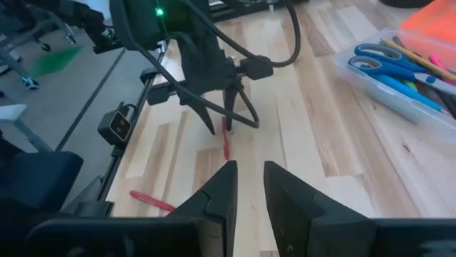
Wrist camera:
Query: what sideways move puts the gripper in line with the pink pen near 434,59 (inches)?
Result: 11.4 in to the right
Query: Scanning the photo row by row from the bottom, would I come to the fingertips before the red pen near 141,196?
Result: no
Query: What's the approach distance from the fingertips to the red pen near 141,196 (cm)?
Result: about 18.1 cm
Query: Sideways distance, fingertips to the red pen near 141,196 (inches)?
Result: 5.4 in to the left
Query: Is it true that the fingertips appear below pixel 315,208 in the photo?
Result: no
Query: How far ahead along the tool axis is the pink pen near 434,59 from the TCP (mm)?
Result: about 254 mm
